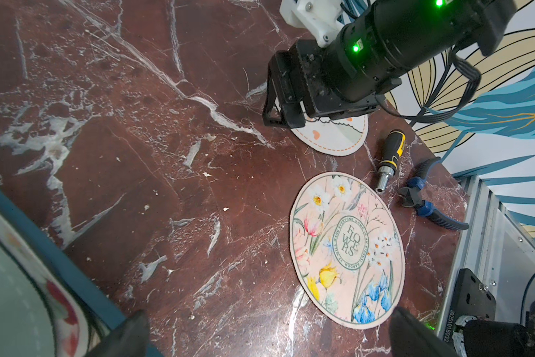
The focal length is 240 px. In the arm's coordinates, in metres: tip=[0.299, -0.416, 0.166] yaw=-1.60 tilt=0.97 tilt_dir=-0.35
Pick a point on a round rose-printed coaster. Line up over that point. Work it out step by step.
Round rose-printed coaster: pixel (347, 255)
Going straight down, the gripper lands at: (198, 306)
Offset right in the image ~ 0.175 m
Offset up in the image ~ 0.052 m
Image right, in the arm's axes = (cos(yaw), sin(yaw)) = (cos(-1.60), sin(-1.60)) = (-0.029, -1.000)
Image up, in the arm's axes = (-sin(yaw), cos(yaw)) = (1.000, -0.029)
Move = offset right * image right + offset up * image up = 0.175 * (-0.029, -1.000) + 0.052 * (1.000, -0.029) = (0.047, -0.177) m
Goal = tip + move = (0.299, -0.416) + (0.047, -0.177) = (0.346, -0.593) m
Distance to move = sqrt(0.047**2 + (-0.177)**2) = 0.183 m
Lined up to begin with (within 0.02 m)? 0.183 >= 0.02, so no
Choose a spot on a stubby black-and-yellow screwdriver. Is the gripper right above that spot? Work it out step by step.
Stubby black-and-yellow screwdriver: pixel (393, 146)
Going straight down, the gripper lands at: (198, 306)
Offset right in the image ~ 0.266 m
Offset up in the image ~ 0.206 m
Image right, in the arm's axes = (cos(yaw), sin(yaw)) = (cos(-1.60), sin(-1.60)) = (-0.029, -1.000)
Image up, in the arm's axes = (-sin(yaw), cos(yaw)) = (1.000, -0.029)
Move = offset right * image right + offset up * image up = 0.266 * (-0.029, -1.000) + 0.206 * (1.000, -0.029) = (0.198, -0.272) m
Goal = tip + move = (0.299, -0.416) + (0.198, -0.272) = (0.497, -0.688) m
Distance to move = sqrt(0.198**2 + (-0.272)**2) = 0.336 m
Lined up (within 0.02 m)? 0.336 >= 0.02, so no
